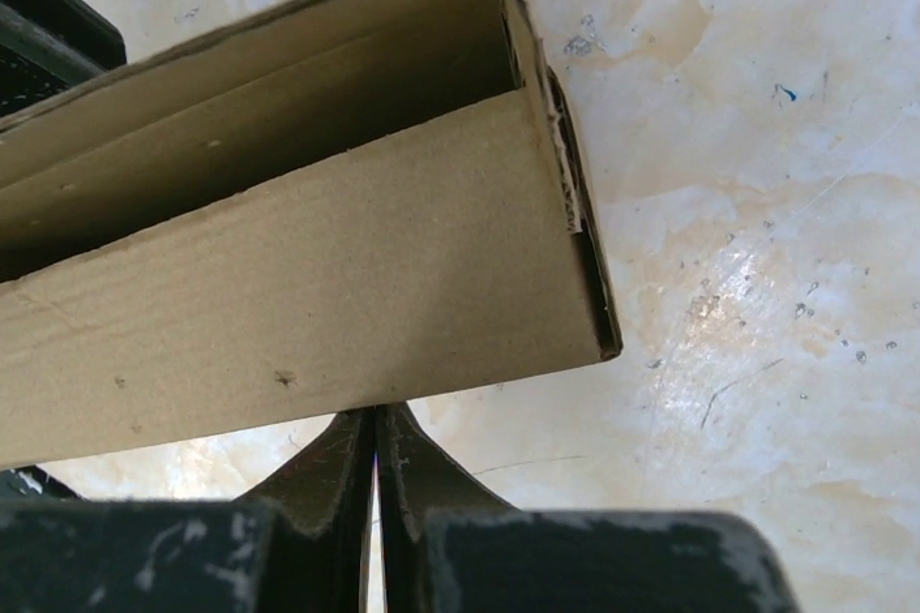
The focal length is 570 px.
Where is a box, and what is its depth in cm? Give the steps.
Position in the image: (262, 235)
Endpoints: (170, 50), (240, 428)
Apparent size = √((240 − 170)² + (428 − 50)²) = 384 px
Real size ≈ 7.5 cm
Depth = focal length × real size ÷ apparent size = 570 × 7.5 ÷ 384 = 11.1 cm
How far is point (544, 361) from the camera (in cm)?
10.5
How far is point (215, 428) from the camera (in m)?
0.125
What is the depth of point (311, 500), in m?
0.076
